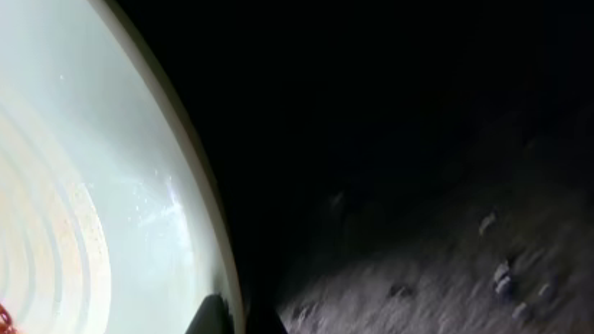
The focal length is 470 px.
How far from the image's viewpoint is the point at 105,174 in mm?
85

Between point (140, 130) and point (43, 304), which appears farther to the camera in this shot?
point (43, 304)

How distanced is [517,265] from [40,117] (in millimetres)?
93

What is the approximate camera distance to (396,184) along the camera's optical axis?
0.09 meters

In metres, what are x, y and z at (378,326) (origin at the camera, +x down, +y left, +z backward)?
(0.034, -0.017, -0.103)

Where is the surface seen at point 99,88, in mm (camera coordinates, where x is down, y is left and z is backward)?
(-14, 34, -77)

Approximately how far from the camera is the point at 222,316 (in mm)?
80

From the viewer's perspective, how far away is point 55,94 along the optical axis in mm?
78

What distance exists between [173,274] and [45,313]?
0.136ft

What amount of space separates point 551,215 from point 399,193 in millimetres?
26

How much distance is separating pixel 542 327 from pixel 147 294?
8.0 cm

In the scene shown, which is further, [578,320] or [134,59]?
[578,320]

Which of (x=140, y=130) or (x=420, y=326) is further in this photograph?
(x=420, y=326)

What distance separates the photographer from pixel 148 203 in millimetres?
87

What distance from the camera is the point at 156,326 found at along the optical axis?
10.4cm

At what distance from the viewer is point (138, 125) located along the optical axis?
0.263 feet

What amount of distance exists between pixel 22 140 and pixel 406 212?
0.244 feet

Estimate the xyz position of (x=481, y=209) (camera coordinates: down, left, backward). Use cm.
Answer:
(0.8, -3.2, -8.9)

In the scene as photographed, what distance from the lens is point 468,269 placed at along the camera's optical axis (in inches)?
3.72

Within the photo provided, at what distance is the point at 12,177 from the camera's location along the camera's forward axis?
8.8 centimetres
